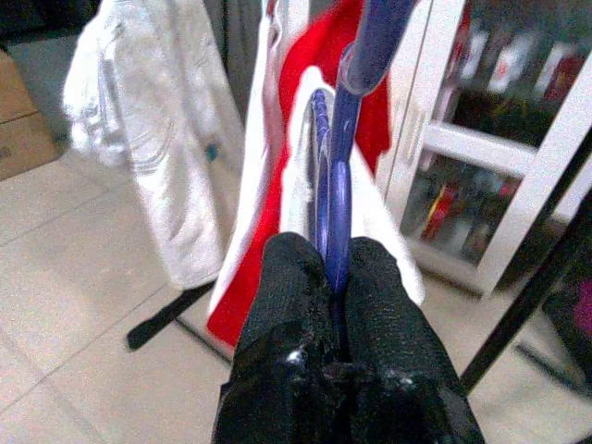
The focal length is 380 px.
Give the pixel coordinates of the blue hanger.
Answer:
(335, 177)

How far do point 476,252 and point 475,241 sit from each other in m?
0.032

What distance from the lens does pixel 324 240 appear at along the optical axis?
0.095 m

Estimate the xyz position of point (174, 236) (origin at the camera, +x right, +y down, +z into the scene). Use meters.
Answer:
(-0.179, 0.024, 0.560)

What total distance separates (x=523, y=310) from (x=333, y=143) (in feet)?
1.511

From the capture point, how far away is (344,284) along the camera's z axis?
0.269ft

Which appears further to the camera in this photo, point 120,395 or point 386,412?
point 120,395

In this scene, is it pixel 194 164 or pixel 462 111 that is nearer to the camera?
pixel 194 164

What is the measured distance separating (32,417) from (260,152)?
863mm

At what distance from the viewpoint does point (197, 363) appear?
0.905 m

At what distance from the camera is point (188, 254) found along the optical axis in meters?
0.580

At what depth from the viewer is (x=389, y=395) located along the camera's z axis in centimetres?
5.5

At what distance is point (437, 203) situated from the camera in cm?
99.7

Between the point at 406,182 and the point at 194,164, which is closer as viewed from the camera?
the point at 194,164

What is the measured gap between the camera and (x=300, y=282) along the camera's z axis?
7.2 cm

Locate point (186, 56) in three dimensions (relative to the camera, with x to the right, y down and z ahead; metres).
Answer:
(-0.161, -0.242, 0.557)

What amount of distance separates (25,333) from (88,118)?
0.708 m

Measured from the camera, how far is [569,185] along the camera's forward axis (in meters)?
0.773
